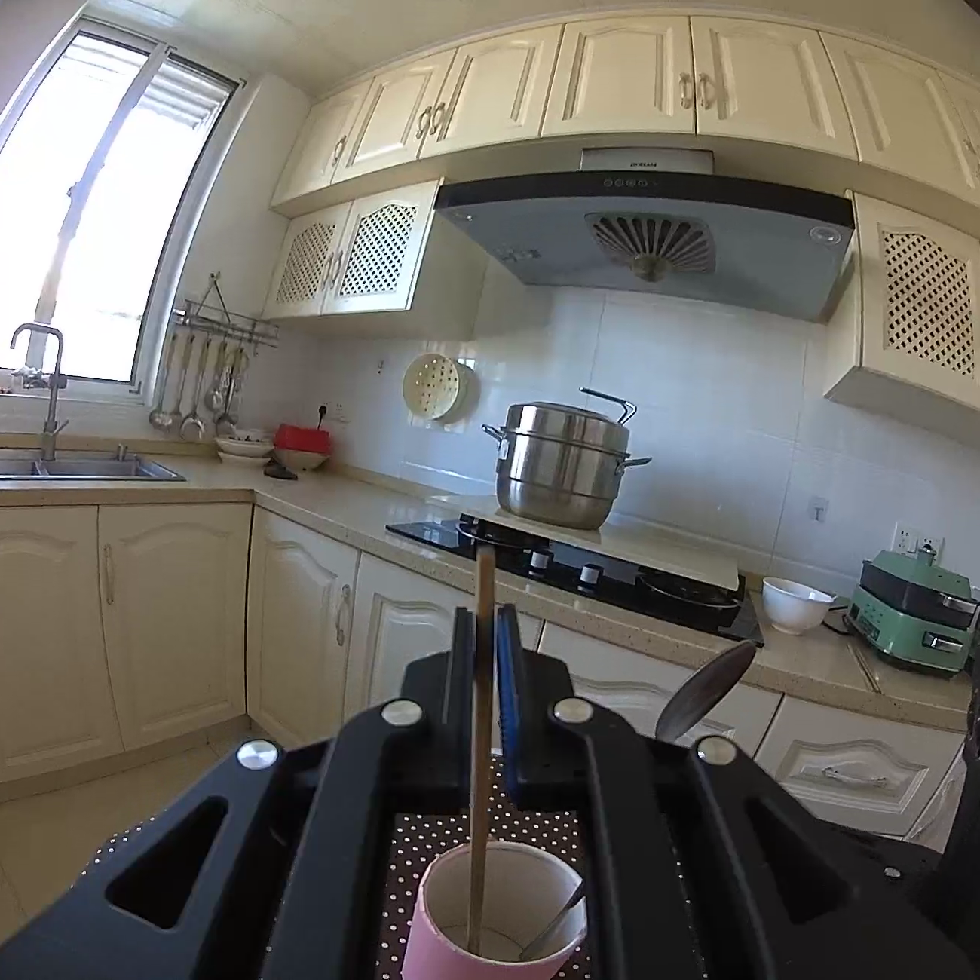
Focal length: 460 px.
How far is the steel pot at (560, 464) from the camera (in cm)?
102.7
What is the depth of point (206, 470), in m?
1.229
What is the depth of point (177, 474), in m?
1.086
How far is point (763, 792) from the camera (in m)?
0.051
